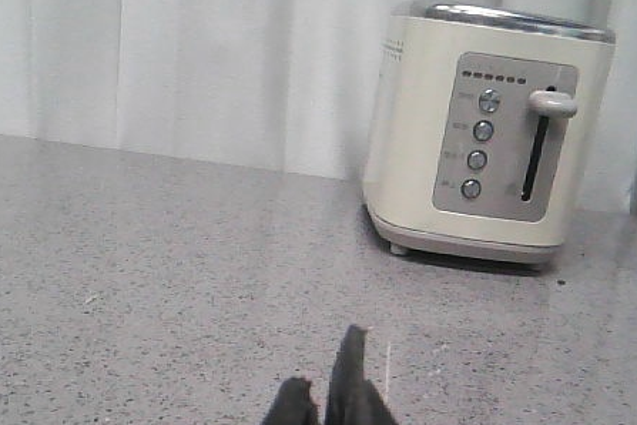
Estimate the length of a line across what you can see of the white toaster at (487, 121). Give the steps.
Physical size ≈ 16.6 cm
Opposite edges: (467, 255), (504, 11)
Size in pixels = sqrt((504 - 467)^2 + (255 - 11)^2) = 247 px
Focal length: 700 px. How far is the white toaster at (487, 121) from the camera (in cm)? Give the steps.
Distance = focal length * physical size / size in pixels = 700 * 16.6 / 247 = 47.0 cm
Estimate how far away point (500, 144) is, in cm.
48.5
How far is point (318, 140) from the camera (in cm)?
75.5
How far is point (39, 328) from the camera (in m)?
0.35
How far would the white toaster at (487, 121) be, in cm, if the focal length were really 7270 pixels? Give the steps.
Distance = focal length * physical size / size in pixels = 7270 * 16.6 / 247 = 488.6 cm
